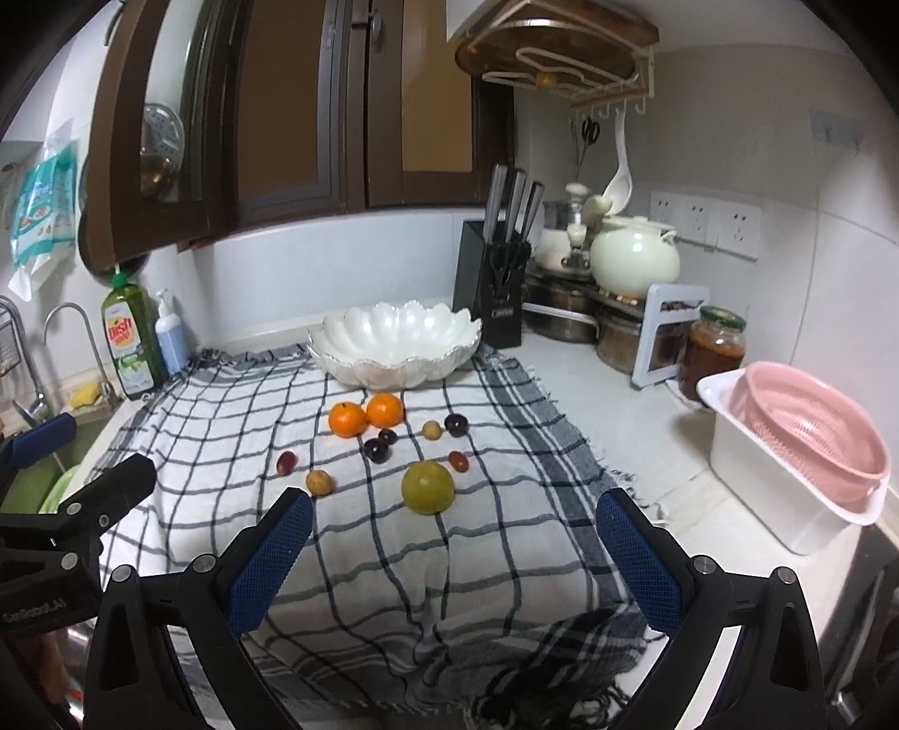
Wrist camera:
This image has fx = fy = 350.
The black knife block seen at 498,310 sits 61.4 cm from the camera.
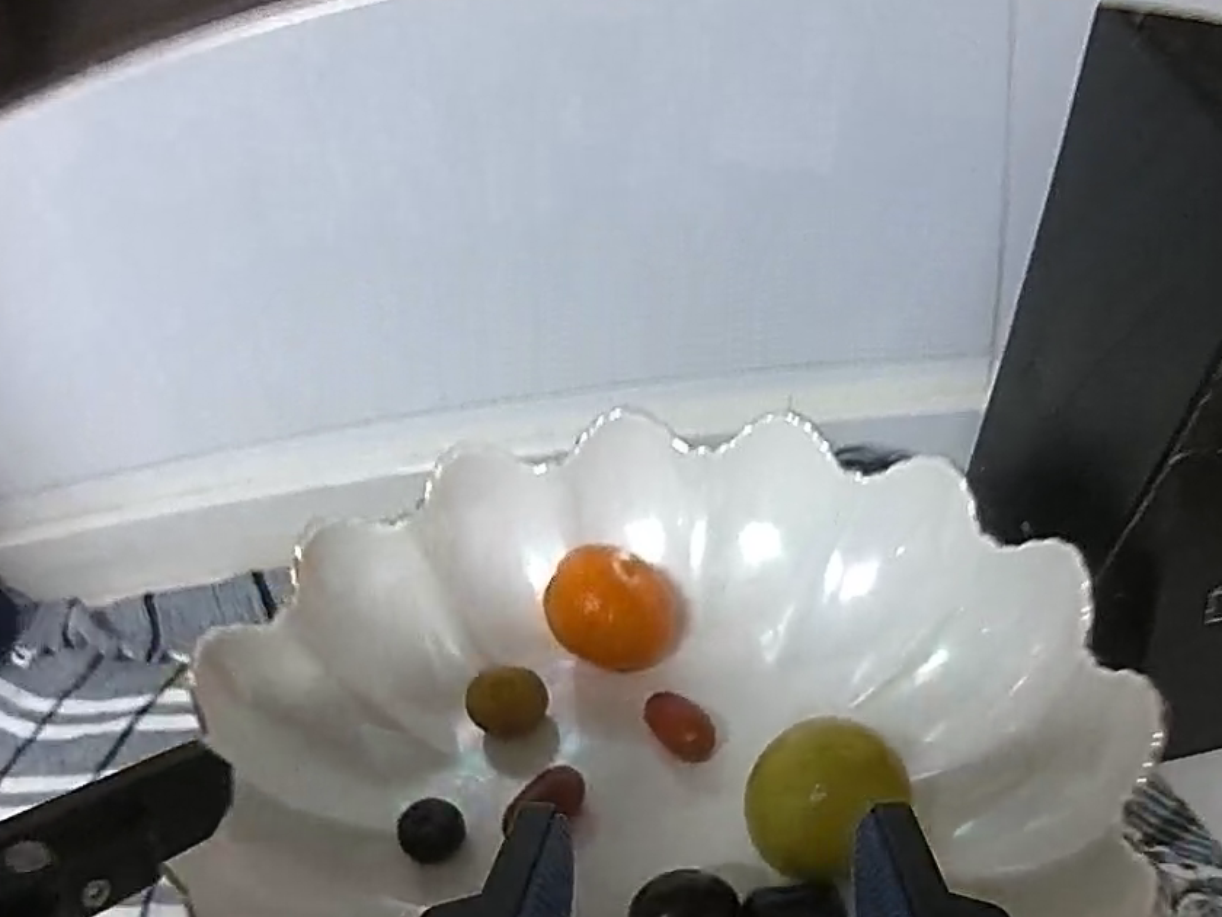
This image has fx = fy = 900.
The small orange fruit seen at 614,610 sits 31.3 cm from the camera.
